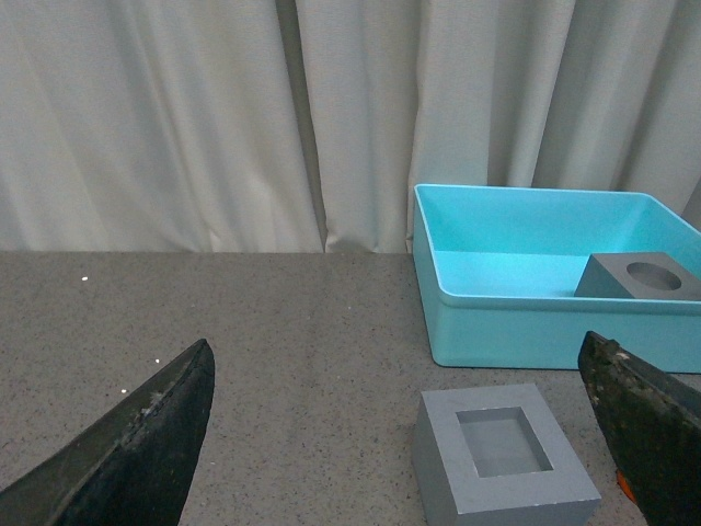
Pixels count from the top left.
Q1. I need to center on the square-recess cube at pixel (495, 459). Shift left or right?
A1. right

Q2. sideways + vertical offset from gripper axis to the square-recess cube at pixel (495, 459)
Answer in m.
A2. 0.089 m right; 0.194 m down

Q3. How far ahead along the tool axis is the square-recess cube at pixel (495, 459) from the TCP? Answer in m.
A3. 0.113 m

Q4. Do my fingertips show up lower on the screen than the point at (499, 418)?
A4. no

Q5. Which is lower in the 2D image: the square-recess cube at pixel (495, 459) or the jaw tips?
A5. the square-recess cube at pixel (495, 459)

